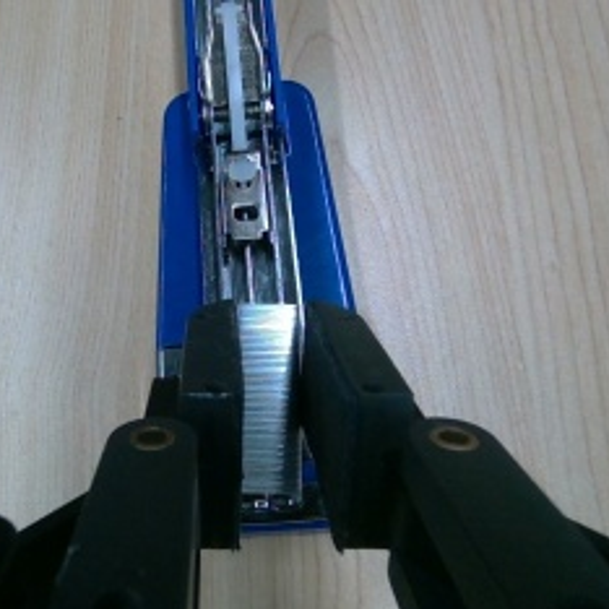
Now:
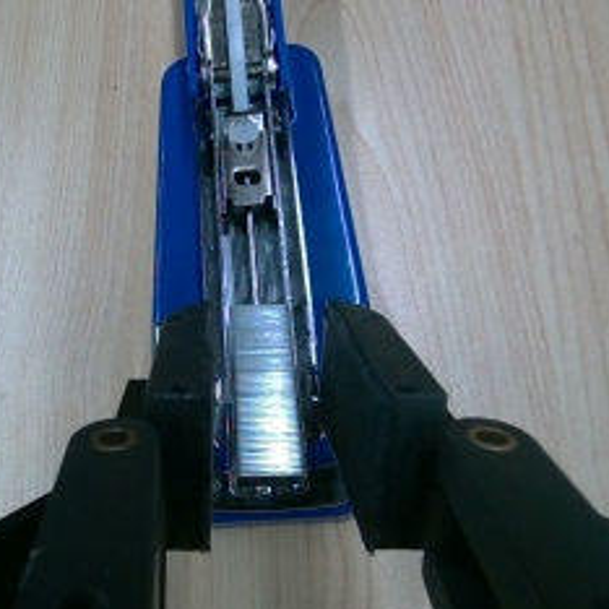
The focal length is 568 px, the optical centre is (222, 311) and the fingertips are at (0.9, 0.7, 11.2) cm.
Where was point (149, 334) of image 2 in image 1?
[153, 356]
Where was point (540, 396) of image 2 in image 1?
[517, 415]
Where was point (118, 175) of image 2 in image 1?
[122, 203]
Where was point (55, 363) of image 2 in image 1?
[64, 382]
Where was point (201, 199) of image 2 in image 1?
[202, 230]
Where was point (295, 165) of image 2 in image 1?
[290, 197]
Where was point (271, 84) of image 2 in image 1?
[268, 124]
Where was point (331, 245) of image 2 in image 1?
[324, 274]
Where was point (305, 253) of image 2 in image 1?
[299, 282]
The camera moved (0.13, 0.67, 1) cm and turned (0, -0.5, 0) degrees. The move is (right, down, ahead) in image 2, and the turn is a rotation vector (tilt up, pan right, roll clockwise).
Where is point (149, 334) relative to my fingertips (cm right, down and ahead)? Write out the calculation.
Same point in image 1: (153, 356)
Lens distortion: small
Corrected for the turn = (153, 356) rotated by (0, 0.5, 0) degrees = (158, 356)
Disparity in y = 356 - 334 = 22 px
Pixels from centre = 356 - 311 = 45 px
Depth = (focal length · move down - pixels from centre · move ahead) / disparity = (568 · 0.67 - 45 · 1) / 22 = (380.56 - 45) / 22 = 335.56 / 22 = 15.3 cm
Right of the camera = (x - centre x) · depth / focal length = (149 - 222) · 15.3 / 568 = -2.0 cm
Down from the camera = (y - centre y) · depth / focal length = (334 - 311) · 15.3 / 568 = 0.6 cm
From the fingertips = (right, down, depth) - fingertips = (-2.0, 0.6, 15.3) - (0.9, 0.7, 11.2) = (-2.9, -0.1, 4.1) cm
Between the fingers? no
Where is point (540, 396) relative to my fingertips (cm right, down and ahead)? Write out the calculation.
Same point in image 1: (517, 415)
Lens distortion: small
Corrected for the turn = (517, 415) rotated by (0, 0.5, 0) degrees = (523, 415)
Disparity in y = 415 - 396 = 19 px
Pixels from centre = 415 - 311 = 104 px
Depth = (focal length · move down - pixels from centre · move ahead) / disparity = (568 · 0.67 - 104 · 1) / 19 = (380.56 - 104) / 19 = 276.56 / 19 = 14.6 cm
Right of the camera = (x - centre x) · depth / focal length = (540 - 222) · 14.6 / 568 = 8.2 cm
Down from the camera = (y - centre y) · depth / focal length = (396 - 311) · 14.6 / 568 = 2.2 cm
From the fingertips = (right, down, depth) - fingertips = (8.2, 2.2, 14.6) - (0.9, 0.7, 11.2) = (7.3, 1.5, 3.4) cm
Between the fingers? no
